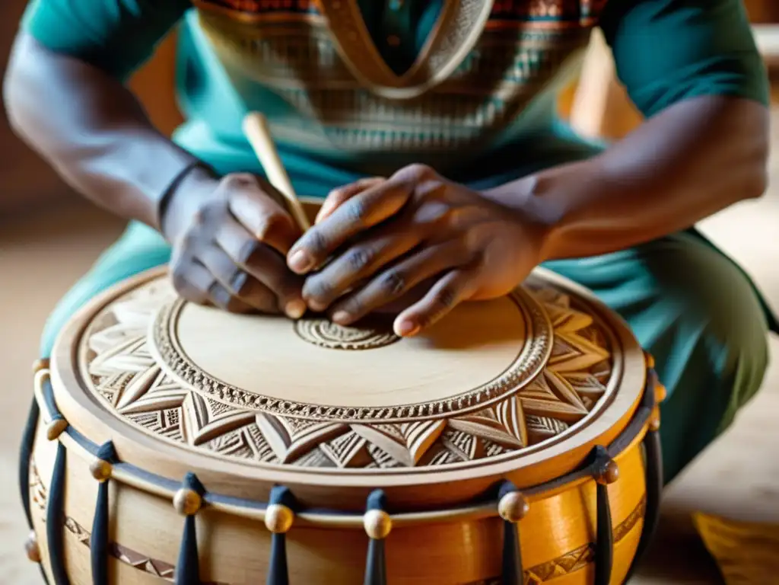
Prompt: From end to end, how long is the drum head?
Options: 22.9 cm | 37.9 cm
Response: 37.9 cm

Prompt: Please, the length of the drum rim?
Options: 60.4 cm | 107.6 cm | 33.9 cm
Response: 33.9 cm

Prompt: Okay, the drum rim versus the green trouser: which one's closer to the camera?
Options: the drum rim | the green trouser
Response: the drum rim

